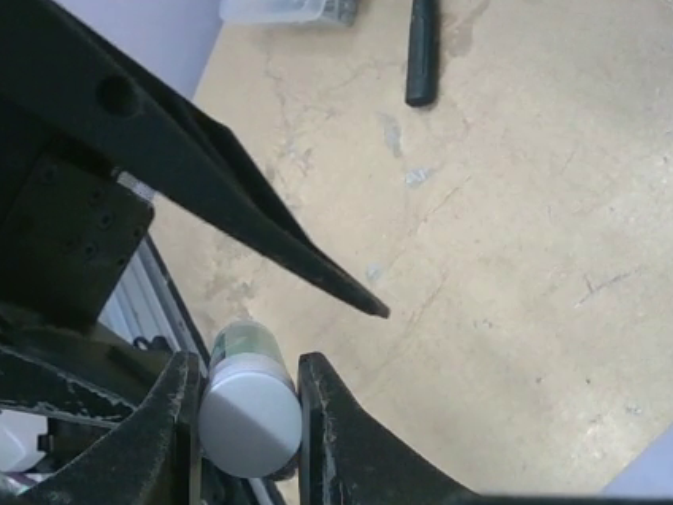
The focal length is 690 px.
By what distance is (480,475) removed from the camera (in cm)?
37.9

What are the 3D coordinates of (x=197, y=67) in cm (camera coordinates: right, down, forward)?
(-14.8, -19.4, 72.6)

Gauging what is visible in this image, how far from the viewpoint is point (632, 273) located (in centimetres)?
33.2

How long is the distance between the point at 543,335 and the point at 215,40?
498 millimetres

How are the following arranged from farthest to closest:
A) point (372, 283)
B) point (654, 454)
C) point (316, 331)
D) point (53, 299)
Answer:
point (316, 331), point (372, 283), point (654, 454), point (53, 299)

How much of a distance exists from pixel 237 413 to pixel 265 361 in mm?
14

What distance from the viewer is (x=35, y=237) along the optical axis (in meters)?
0.164

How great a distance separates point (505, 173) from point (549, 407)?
0.419 ft

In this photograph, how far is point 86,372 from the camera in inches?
6.00

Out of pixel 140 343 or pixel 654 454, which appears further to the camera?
pixel 140 343

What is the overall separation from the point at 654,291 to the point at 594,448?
0.256 feet

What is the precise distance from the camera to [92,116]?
135 millimetres

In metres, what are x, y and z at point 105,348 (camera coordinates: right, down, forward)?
(-0.061, 0.025, 0.175)

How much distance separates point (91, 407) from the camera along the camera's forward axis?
15.1 centimetres

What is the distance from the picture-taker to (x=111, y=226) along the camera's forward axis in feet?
0.598

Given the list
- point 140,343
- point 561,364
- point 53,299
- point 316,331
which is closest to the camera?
point 53,299

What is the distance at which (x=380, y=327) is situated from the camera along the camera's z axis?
452mm

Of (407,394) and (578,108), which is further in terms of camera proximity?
(407,394)

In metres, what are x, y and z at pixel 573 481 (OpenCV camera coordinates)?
(0.112, 0.110, 0.337)

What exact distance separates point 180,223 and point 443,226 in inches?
13.79

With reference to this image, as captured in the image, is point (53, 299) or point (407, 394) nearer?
point (53, 299)

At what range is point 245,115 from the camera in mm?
619

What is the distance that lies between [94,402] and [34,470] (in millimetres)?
420
